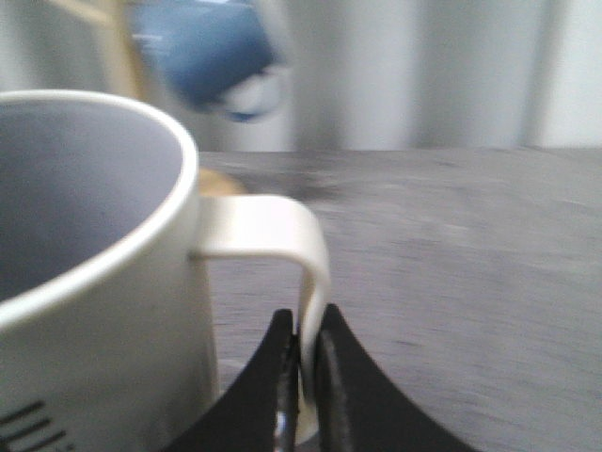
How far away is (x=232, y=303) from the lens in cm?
28.5

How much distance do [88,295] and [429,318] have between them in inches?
9.59

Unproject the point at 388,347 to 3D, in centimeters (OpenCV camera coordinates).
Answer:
(4.9, 7.3, 25.5)

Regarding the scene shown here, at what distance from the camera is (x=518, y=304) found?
0.288 m

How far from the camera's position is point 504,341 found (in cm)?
26.1

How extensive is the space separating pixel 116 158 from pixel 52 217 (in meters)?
0.023

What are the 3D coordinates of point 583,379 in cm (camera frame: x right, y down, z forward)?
(14.6, 8.4, 23.9)

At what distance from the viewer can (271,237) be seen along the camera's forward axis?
0.089m

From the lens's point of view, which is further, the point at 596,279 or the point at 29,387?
the point at 596,279

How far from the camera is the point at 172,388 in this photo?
92 millimetres

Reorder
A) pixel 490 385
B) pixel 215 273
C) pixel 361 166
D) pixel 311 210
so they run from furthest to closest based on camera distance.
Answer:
pixel 361 166, pixel 311 210, pixel 215 273, pixel 490 385

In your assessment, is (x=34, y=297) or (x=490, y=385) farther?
(x=490, y=385)

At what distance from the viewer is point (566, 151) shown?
0.502 meters

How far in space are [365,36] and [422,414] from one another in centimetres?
46.8

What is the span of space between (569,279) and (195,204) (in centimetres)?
30.5

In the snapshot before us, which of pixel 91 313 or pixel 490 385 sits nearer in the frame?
pixel 91 313

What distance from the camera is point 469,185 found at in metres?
0.431

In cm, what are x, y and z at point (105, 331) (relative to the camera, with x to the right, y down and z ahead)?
(-2.8, 1.7, 6.9)

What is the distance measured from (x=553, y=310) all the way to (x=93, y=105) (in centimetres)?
28.3

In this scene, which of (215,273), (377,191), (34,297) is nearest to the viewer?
(34,297)

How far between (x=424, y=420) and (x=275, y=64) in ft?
0.858

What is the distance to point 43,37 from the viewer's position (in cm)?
45.6

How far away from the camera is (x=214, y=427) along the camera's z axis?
67mm
